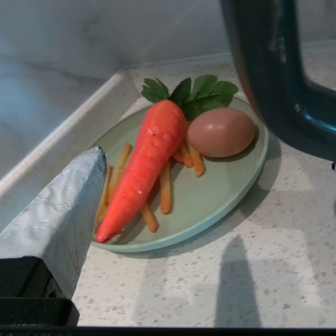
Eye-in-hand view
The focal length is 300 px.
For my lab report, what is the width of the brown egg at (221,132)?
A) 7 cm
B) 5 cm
B
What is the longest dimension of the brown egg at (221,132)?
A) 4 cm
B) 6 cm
B
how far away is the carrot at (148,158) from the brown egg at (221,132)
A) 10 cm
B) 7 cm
B
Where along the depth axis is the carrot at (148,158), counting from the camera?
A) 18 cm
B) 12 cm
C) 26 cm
C
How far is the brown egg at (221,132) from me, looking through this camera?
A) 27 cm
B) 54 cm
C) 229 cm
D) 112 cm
A
